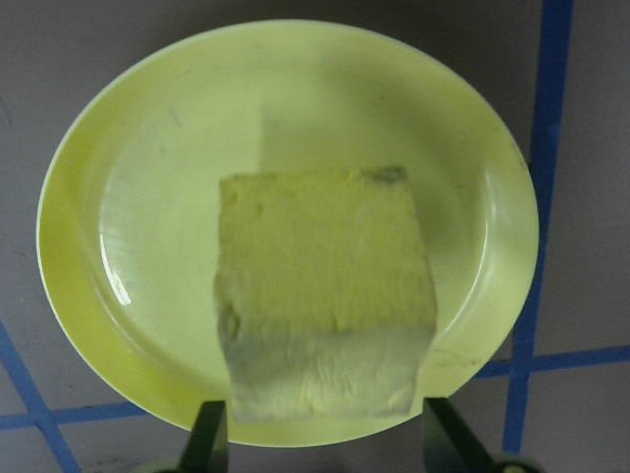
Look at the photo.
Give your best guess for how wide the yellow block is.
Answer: about 60 mm
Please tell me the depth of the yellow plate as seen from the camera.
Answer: about 190 mm
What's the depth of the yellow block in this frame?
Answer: about 137 mm
